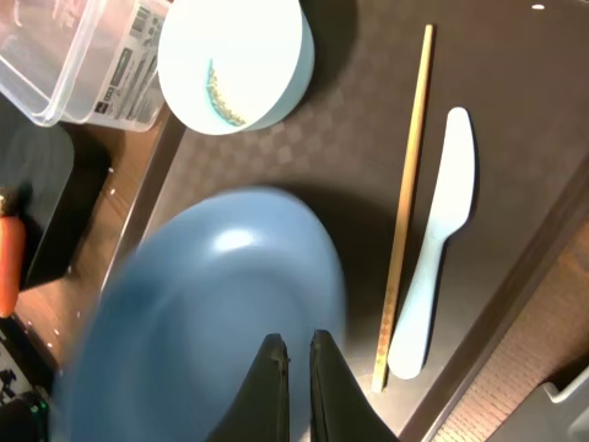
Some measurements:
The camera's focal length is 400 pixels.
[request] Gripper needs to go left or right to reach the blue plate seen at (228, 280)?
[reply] Left.
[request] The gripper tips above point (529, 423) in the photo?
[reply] Yep.
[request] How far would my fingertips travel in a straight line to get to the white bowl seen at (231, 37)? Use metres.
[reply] 0.275 m.
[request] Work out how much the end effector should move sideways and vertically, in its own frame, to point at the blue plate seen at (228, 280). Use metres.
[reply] Left 0.058 m, then down 0.097 m.
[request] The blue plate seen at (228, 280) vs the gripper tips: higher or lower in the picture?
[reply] Higher.
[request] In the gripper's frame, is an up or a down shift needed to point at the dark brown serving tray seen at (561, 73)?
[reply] Up.
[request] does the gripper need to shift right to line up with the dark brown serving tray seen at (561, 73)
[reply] Yep.
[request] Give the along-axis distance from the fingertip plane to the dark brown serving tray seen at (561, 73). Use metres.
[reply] 0.166 m.
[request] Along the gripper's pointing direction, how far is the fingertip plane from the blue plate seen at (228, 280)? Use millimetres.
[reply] 184 mm.
